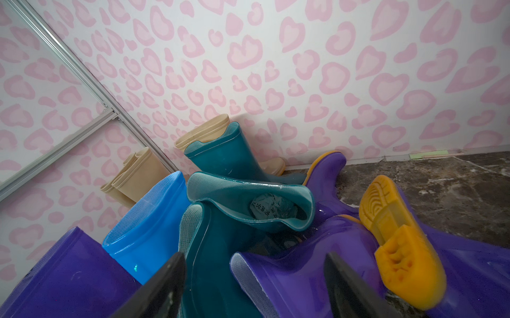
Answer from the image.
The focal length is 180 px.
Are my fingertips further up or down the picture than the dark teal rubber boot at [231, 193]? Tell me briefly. The fingertips are further down in the picture.
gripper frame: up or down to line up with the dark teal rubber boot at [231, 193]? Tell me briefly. Go down.
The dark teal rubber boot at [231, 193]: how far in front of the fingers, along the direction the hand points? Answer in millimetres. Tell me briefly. That'd be 134 mm.
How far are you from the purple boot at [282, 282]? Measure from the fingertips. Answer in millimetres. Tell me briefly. I'd put it at 143 mm.
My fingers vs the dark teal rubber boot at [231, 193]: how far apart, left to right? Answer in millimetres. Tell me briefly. I'd say 31 mm left.
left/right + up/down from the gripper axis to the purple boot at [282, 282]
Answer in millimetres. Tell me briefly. It's 33 mm right and 124 mm down.
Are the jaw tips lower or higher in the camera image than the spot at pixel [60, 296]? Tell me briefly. The jaw tips are higher in the camera image.
